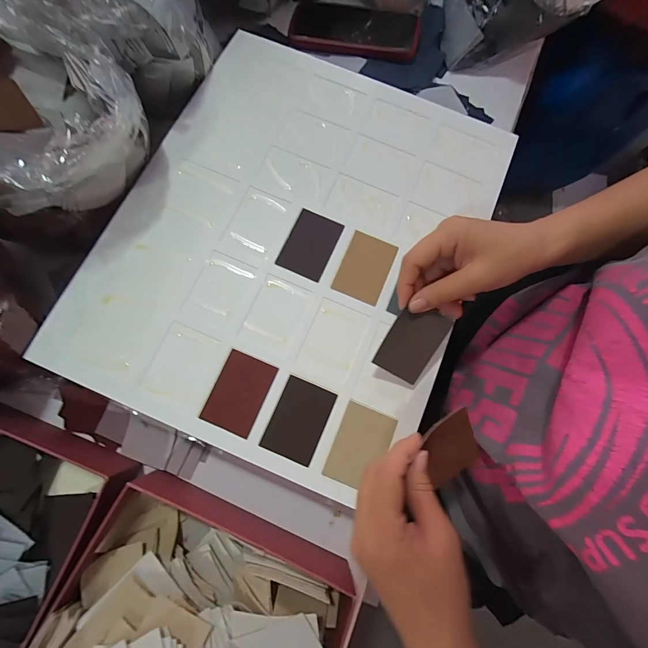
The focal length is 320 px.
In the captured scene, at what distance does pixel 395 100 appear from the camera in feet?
1.222

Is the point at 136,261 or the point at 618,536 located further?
the point at 136,261

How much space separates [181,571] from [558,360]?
36.6 cm

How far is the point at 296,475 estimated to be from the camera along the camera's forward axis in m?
0.282

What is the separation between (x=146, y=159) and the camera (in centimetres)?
33.8

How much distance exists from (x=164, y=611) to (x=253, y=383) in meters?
0.182

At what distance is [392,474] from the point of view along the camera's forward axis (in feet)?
0.698

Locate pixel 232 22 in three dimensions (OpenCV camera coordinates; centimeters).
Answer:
(-12.3, -40.5, 43.2)

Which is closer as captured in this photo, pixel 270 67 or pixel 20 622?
pixel 20 622

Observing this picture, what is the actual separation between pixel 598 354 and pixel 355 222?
9.04 inches

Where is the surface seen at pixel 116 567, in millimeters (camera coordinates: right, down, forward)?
(-176, 207, 274)

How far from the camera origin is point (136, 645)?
9.08 inches

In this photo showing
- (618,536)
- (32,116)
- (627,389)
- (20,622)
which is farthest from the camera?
(32,116)

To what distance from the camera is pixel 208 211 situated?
1.092 ft

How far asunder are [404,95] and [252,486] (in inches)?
18.19

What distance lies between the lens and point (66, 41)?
0.283 meters

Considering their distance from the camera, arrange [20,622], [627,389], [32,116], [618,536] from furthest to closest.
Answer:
[32,116] → [20,622] → [627,389] → [618,536]

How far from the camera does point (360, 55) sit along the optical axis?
0.425 meters

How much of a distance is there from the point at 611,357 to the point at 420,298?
130mm

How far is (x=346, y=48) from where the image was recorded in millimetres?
422

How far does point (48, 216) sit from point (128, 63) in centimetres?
16.9

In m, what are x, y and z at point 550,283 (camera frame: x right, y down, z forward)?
(0.226, -0.040, 0.322)

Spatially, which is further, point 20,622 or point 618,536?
point 20,622
